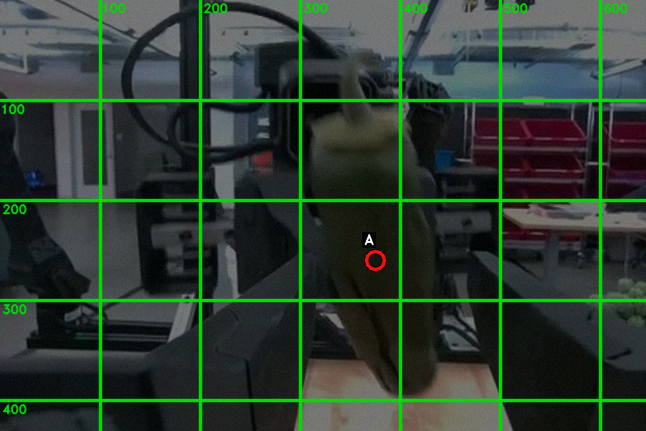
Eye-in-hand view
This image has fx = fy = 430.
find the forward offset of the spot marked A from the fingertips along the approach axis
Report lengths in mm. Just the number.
5
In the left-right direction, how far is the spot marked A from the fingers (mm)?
left: 4
